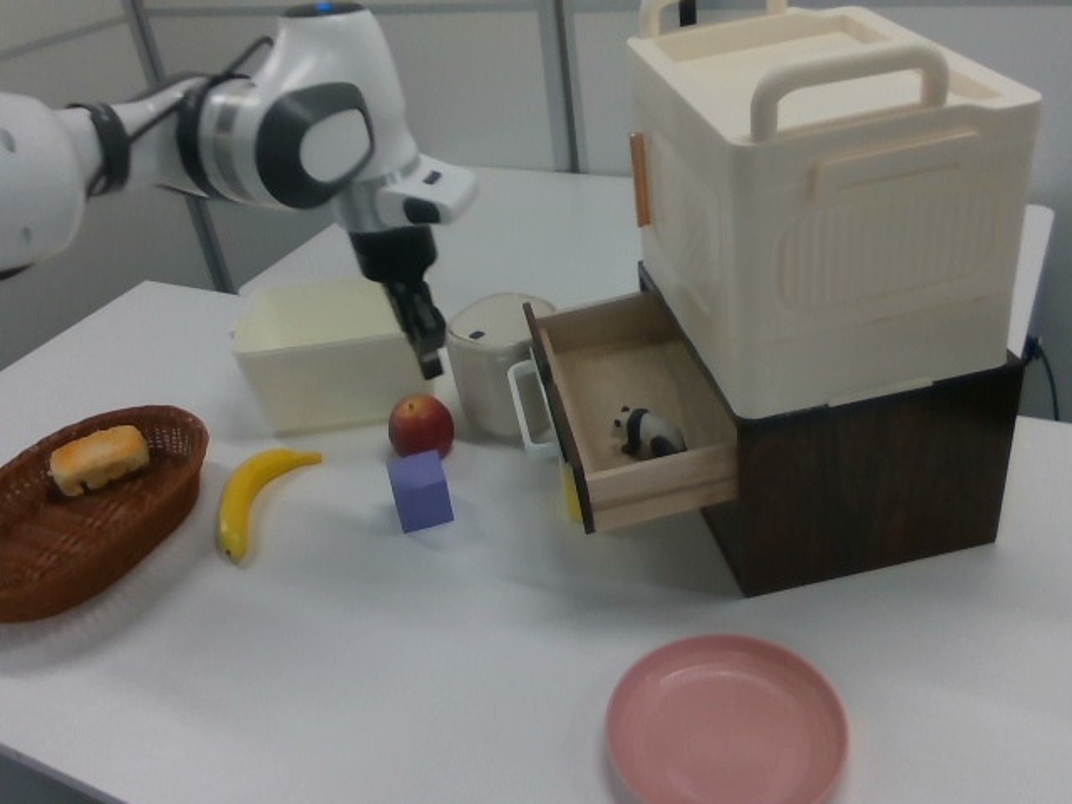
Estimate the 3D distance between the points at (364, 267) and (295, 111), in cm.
19.1
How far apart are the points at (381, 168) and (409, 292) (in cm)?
12.1
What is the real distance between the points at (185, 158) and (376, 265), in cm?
18.6
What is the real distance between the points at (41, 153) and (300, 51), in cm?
24.5
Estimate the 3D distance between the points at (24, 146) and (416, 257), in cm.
37.4
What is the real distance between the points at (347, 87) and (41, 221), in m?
0.277
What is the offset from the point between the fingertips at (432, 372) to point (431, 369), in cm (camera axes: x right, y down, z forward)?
0.0, -0.3, -2.0
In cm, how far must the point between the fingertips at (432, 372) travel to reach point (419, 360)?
2.7
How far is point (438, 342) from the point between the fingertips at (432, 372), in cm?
5.9
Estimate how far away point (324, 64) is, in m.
0.780
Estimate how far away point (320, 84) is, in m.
0.777
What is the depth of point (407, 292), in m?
0.921
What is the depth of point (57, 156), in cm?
60.5
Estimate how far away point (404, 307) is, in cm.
94.7
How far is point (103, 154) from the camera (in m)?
0.752
